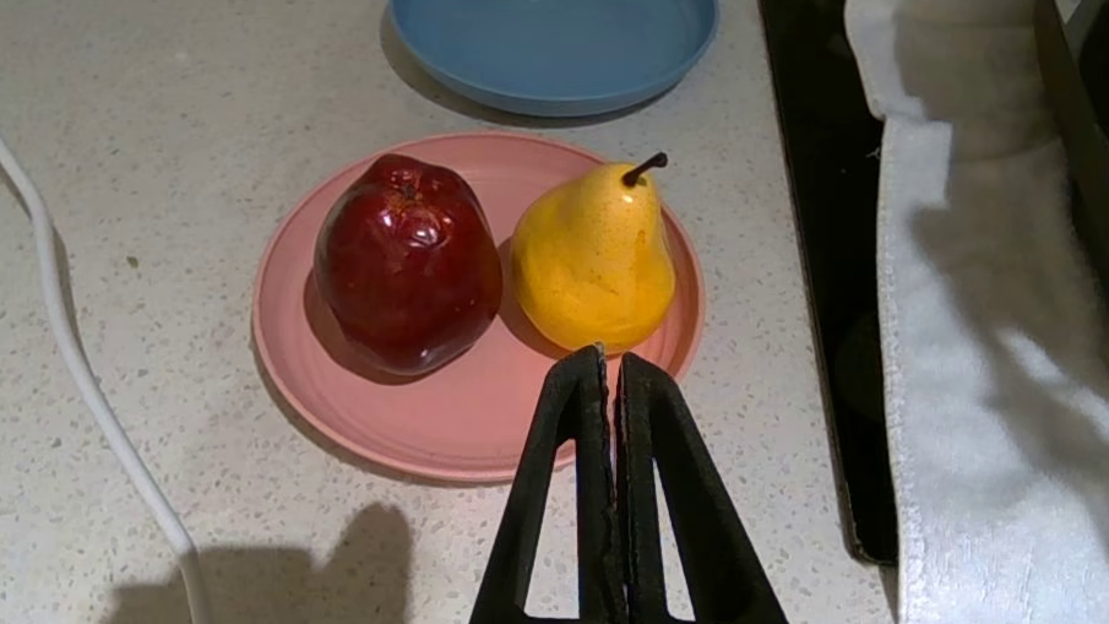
Prompt: To reach the pink plate at 441,424, does the white towel at 1101,614 need to go left or right, judging by the image?
Response: Left

Prompt: For the yellow fruit at 588,247 to reach the pink plate at 441,424, which vertical direction in the image does it need to move?
Response: Down

Prompt: On screen, is the red apple positioned down or up compared with the white towel at 1101,614?
Response: Up

